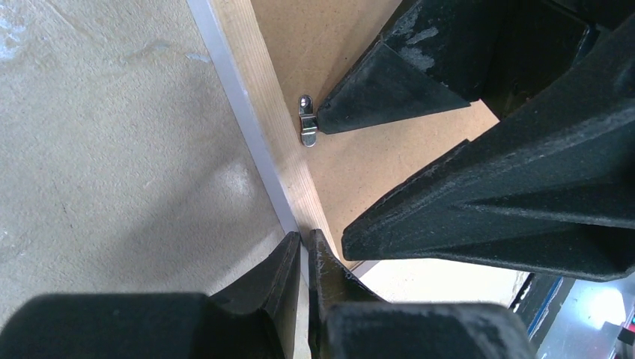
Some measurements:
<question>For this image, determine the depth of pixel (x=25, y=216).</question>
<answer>Close to 4.1 inches.</answer>
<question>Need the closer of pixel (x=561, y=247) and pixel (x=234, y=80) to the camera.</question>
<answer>Pixel (x=561, y=247) is nearer.</answer>
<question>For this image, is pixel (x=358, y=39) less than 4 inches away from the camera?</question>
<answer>No.</answer>
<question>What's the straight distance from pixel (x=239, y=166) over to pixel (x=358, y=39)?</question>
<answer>About 3.2 inches.</answer>
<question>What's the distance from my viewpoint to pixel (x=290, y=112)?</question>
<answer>5.5 inches from the camera.</answer>
